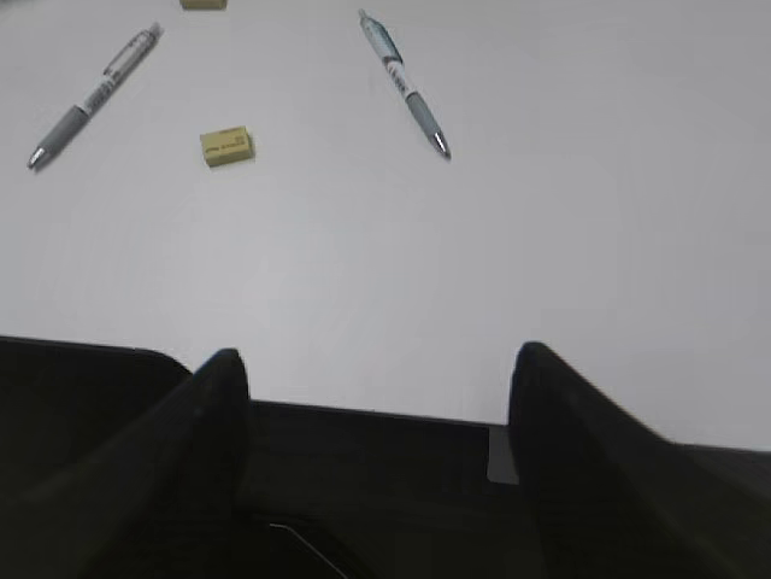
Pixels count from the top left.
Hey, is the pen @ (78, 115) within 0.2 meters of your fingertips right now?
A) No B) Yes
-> A
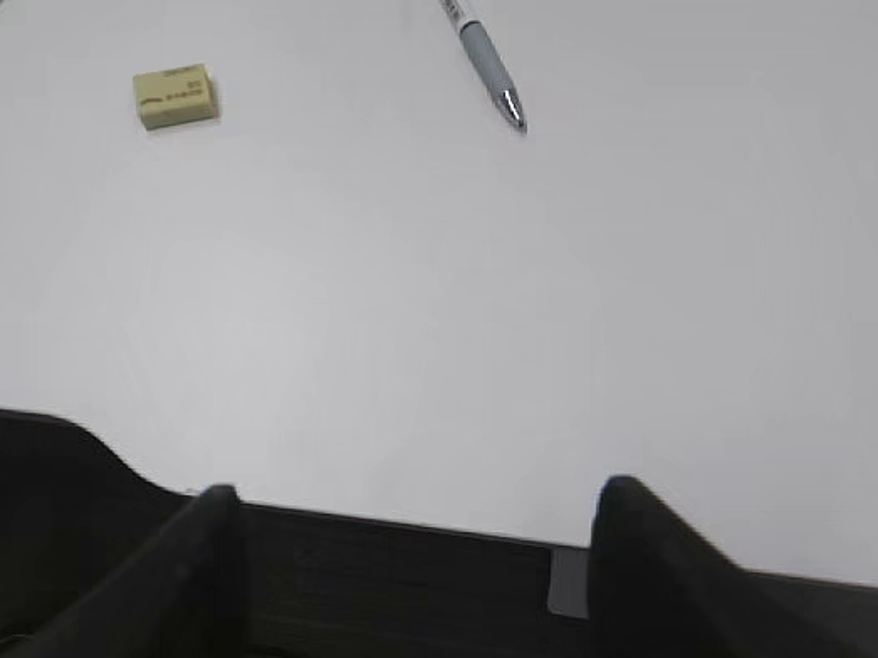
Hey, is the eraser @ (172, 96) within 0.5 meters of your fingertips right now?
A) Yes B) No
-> A
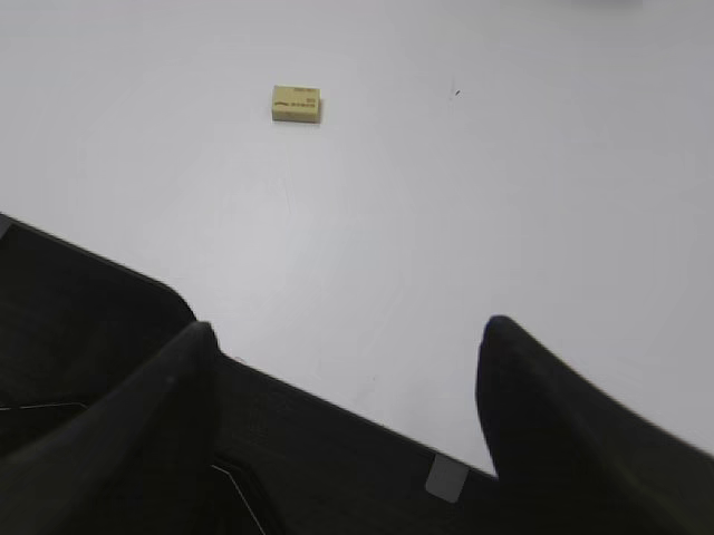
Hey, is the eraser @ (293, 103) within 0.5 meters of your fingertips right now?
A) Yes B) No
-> A
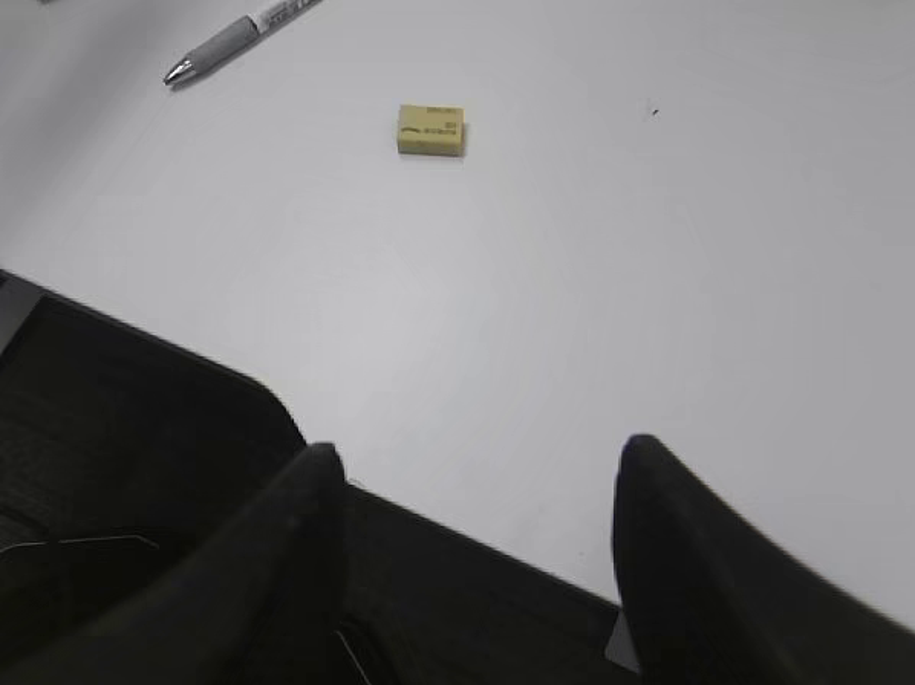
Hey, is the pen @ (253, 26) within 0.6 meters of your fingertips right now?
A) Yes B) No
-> A
